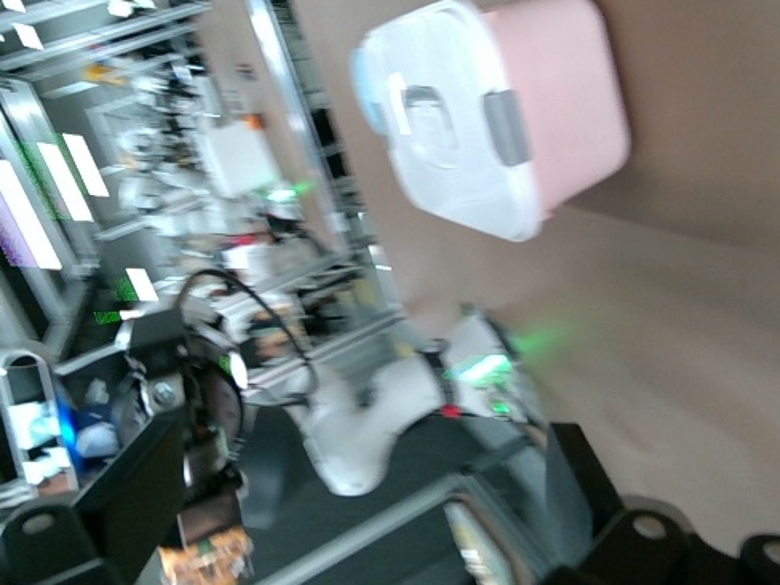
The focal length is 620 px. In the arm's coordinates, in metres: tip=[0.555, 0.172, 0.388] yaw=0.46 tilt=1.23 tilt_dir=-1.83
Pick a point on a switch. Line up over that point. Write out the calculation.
Switch: at (208, 544)
Going straight down, the gripper lands: right of the image
Offset right in the image ≈ -0.062 m
Offset up in the image ≈ -0.228 m
Image right, in the arm's axes = (cos(yaw), sin(yaw)) = (cos(0.46), sin(0.46)) = (0.896, 0.444)
Image up, in the arm's axes = (-sin(yaw), cos(yaw)) = (-0.444, 0.896)
Move = offset right × image right + offset up × image up = -0.062 × (0.896, 0.444) + (-0.228) × (-0.444, 0.896) = (0.046, -0.232) m
Goal = tip + move = (0.555, 0.172) + (0.046, -0.232) = (0.601, -0.060) m
Distance to move = √(0.046² + (-0.232)²) = 0.237 m
Already lined up (within 0.02 m)? 0.237 ≥ 0.02, so no
